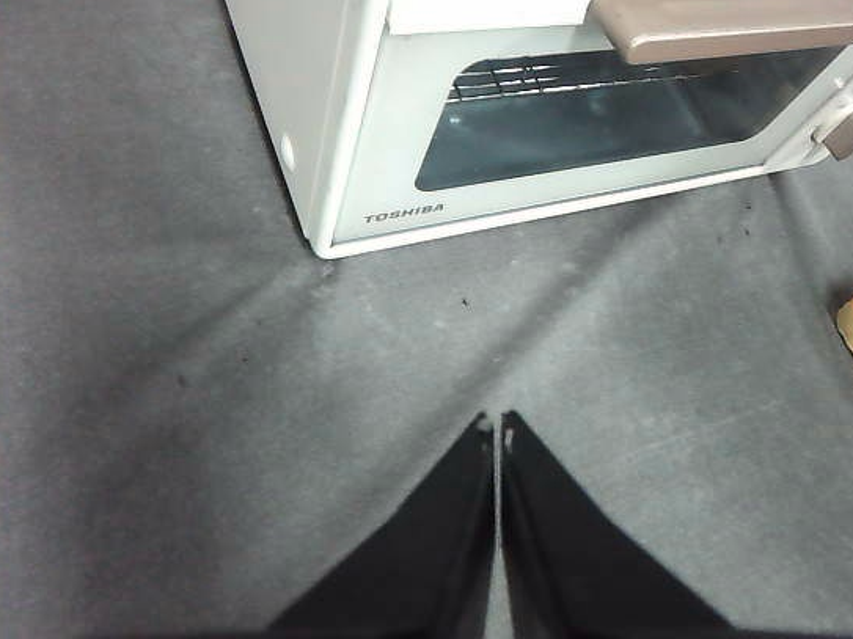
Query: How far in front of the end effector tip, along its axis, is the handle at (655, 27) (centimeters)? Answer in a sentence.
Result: The forward offset of the handle at (655, 27) from the gripper's fingertips along the tool axis is 13.9 centimeters.
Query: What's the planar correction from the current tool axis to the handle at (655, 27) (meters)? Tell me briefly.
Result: The gripper should go 0.053 meters right and 0.062 meters up.
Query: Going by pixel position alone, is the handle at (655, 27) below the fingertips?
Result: No.
